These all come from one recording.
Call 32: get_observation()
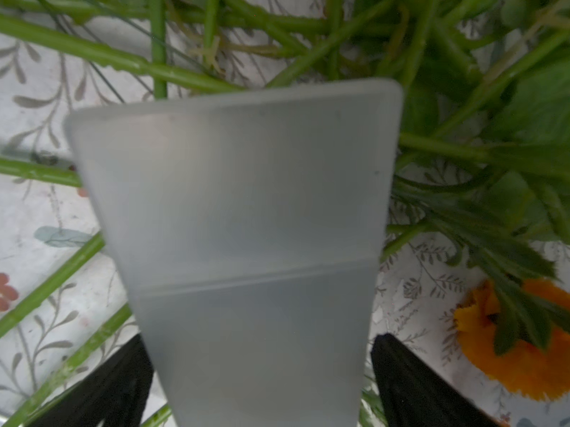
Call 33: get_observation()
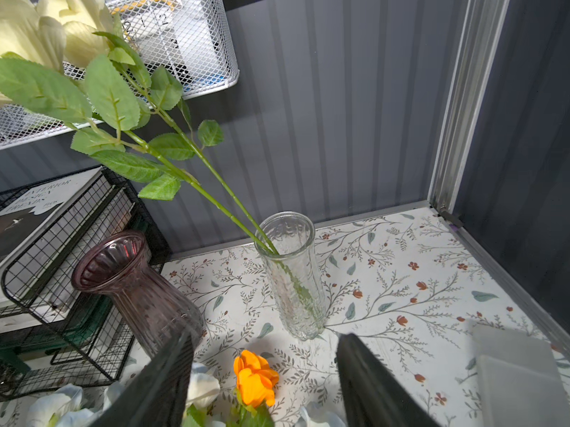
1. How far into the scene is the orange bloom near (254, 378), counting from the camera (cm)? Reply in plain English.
It's 32 cm away.
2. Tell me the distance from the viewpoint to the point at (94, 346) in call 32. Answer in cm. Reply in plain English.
It's 11 cm away.
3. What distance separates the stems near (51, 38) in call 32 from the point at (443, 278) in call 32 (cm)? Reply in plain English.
Estimated: 22 cm.
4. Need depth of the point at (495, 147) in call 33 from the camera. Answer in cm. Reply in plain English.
The depth is 43 cm.
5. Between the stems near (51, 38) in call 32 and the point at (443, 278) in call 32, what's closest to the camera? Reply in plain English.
the stems near (51, 38) in call 32
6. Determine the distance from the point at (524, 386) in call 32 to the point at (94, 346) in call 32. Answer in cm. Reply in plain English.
I get 23 cm.
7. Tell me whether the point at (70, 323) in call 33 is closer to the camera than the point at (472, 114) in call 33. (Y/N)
Y
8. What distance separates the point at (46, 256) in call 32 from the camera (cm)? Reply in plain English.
10 cm or so.
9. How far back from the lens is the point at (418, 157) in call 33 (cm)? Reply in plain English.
I'd estimate 52 cm.
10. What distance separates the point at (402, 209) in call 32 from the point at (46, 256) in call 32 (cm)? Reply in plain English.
About 18 cm.
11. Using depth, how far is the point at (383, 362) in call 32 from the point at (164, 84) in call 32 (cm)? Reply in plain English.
The distance is about 13 cm.
